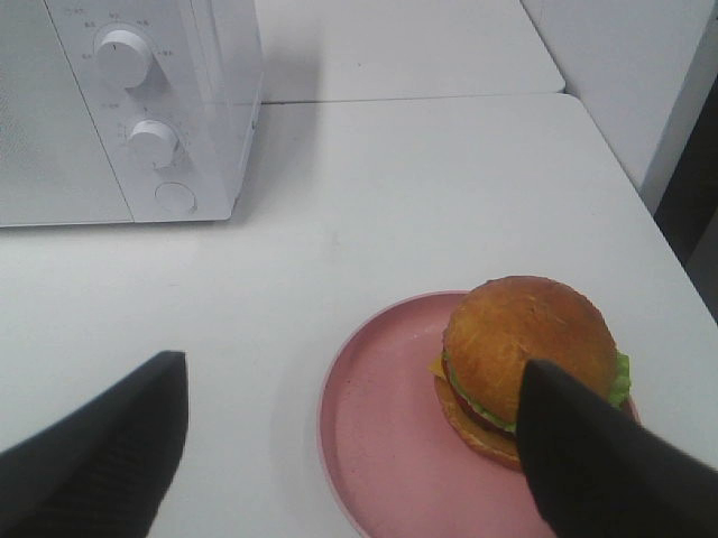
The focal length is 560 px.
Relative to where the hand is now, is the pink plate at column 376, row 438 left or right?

Right, that's it.

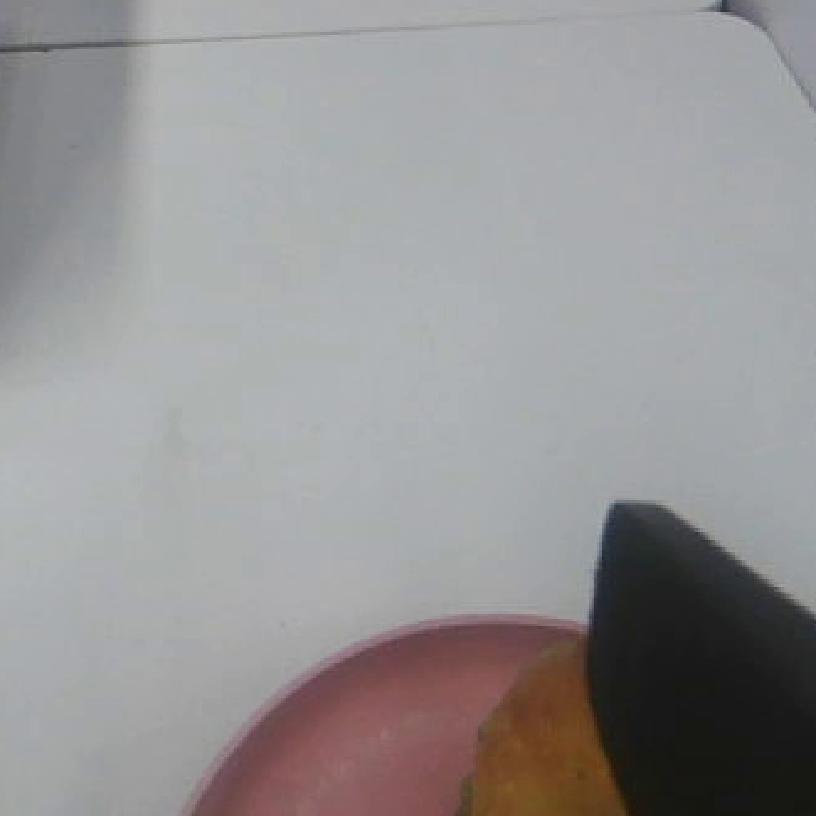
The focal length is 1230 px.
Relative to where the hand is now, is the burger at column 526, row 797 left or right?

Right, that's it.

